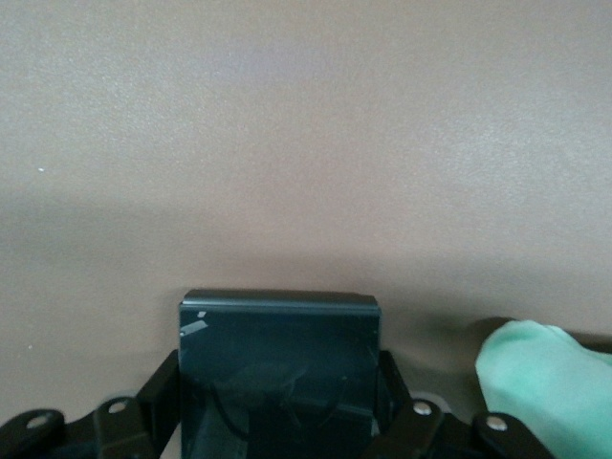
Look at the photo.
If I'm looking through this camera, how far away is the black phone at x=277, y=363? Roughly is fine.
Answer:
around 0.13 m
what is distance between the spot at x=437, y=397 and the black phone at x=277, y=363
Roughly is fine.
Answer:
around 0.07 m
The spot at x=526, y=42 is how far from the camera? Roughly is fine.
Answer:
around 0.14 m
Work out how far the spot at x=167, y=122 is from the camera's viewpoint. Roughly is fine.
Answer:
around 0.14 m
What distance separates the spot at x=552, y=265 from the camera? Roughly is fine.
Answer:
around 0.15 m
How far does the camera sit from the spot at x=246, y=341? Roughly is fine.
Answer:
around 0.13 m
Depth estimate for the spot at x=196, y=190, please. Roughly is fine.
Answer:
around 0.14 m
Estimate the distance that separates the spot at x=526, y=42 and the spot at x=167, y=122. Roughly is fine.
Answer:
around 0.14 m
